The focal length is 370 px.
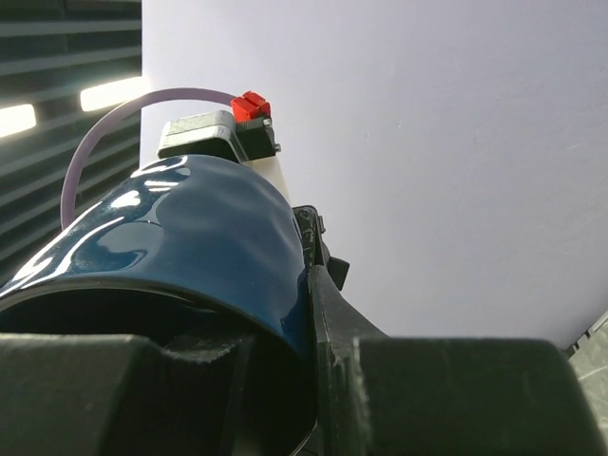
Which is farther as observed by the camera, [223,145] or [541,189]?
[541,189]

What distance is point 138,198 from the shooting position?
4.32 inches

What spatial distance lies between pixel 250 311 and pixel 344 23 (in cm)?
54.1

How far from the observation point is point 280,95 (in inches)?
23.68

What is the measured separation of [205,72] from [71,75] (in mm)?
2275

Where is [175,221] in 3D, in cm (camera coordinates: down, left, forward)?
(-0.1, 3.6, 9.9)

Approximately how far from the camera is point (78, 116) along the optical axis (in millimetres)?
2450

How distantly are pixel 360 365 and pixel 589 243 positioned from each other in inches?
27.59

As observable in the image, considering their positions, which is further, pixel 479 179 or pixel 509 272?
pixel 509 272

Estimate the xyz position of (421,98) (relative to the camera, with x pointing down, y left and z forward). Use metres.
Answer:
(-0.188, -0.163, 0.549)

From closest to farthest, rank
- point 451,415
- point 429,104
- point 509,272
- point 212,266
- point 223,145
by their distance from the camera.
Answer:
point 451,415 → point 212,266 → point 223,145 → point 429,104 → point 509,272

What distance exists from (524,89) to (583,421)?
587 mm

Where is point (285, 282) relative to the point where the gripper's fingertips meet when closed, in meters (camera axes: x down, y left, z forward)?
(-0.002, 0.002, -0.041)

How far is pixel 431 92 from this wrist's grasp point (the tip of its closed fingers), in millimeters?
482

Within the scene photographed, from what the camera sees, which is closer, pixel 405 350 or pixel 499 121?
pixel 405 350

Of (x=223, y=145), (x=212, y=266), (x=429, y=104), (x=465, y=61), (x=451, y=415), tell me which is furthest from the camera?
(x=429, y=104)

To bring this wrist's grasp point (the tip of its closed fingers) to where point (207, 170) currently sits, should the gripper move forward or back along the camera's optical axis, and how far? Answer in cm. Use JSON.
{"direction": "back", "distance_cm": 1.9}

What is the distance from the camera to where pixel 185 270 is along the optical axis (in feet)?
0.283

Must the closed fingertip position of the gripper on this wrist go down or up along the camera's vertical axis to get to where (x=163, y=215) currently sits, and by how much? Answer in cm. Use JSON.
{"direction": "up", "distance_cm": 2.1}

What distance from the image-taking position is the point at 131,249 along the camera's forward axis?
8.7 cm

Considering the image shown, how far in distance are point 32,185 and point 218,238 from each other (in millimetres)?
2752

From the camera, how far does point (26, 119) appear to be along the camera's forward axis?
2255 millimetres

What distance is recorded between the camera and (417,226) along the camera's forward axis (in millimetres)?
647

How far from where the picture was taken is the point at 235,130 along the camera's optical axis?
20.7 centimetres

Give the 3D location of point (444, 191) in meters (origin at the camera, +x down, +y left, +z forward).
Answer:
(-0.056, -0.216, 0.606)

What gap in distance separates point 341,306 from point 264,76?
56.6 centimetres

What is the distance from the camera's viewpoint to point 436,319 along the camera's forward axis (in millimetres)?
732
